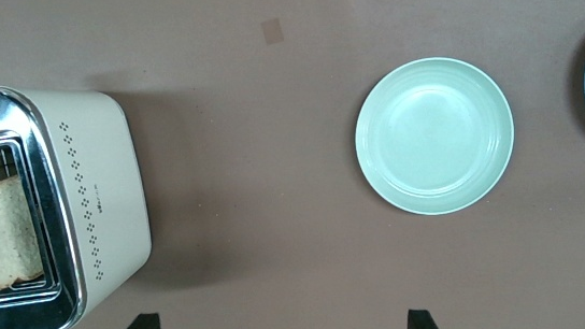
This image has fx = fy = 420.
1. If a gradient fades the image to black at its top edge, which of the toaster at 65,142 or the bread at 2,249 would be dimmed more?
the toaster
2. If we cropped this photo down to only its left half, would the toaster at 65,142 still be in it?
yes
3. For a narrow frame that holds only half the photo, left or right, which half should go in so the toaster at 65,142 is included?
left
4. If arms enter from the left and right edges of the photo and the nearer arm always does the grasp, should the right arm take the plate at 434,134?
yes
